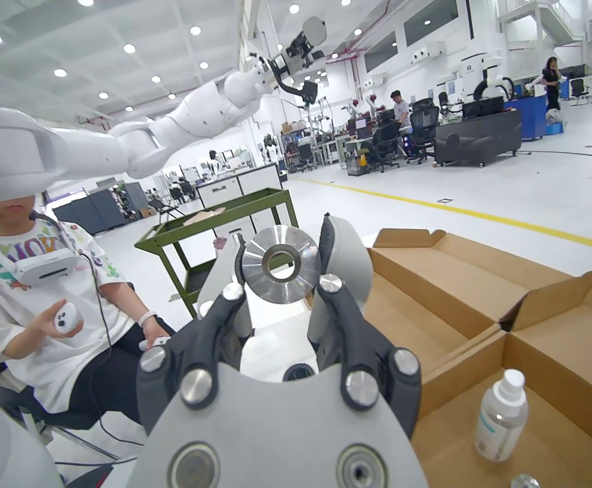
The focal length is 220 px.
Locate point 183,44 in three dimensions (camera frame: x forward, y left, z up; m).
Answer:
(4.186, 2.032, 3.732)

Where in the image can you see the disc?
(282, 265)

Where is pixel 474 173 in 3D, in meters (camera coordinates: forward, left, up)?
(2.683, -2.395, 0.768)

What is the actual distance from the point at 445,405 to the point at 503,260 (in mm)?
365

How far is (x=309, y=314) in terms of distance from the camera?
1.248ft

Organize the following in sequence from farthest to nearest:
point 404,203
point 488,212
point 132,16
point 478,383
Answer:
point 132,16 → point 404,203 → point 488,212 → point 478,383

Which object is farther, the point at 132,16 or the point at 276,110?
the point at 276,110

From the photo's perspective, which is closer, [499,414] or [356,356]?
[356,356]

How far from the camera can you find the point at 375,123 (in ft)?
13.967

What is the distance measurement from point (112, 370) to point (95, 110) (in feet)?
24.201

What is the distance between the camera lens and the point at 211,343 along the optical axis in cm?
6.9

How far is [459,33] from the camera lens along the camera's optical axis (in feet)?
12.568

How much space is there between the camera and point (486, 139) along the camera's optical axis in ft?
8.589

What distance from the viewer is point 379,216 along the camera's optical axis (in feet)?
7.767

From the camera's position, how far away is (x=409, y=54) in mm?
4829

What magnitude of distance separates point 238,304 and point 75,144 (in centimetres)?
50.4

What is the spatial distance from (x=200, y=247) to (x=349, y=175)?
3399 mm

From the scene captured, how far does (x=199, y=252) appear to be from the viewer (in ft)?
9.718
